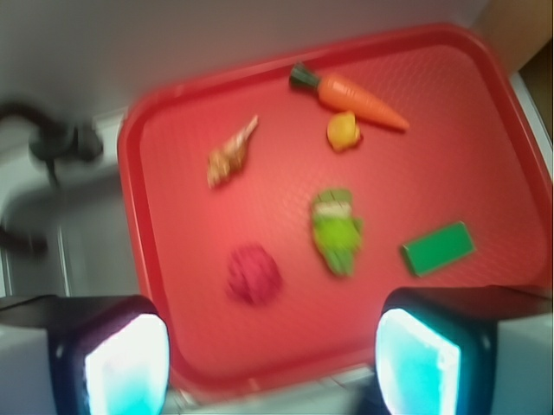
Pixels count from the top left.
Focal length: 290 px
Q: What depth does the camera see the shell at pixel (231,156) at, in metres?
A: approximately 0.283 metres
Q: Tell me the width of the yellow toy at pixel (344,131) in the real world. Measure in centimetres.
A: approximately 3.0 centimetres
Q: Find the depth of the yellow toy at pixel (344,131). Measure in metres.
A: approximately 0.274 metres
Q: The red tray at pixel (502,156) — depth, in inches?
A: approximately 11.0 inches
